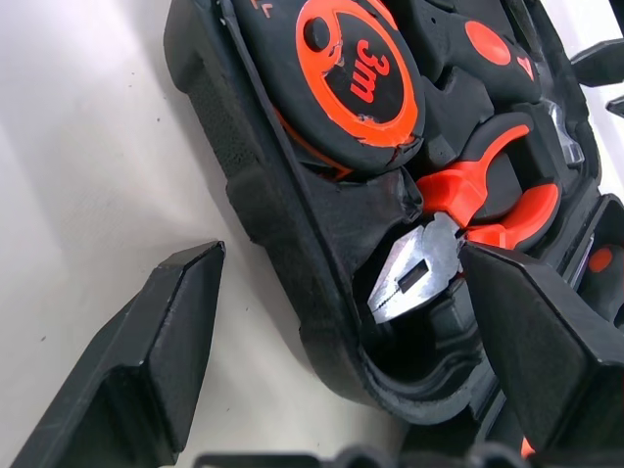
Given pixel (457,261) and pixel (324,310), return the one closer to the camera.
pixel (324,310)
Tell me the distance from the camera to pixel (470,122). A rough figure will do.
0.14 meters
is pixel (463,211) nearer to camera compared to pixel (39,126)
no
What's the depth to pixel (94,278)? A rough figure will do.
0.09 meters
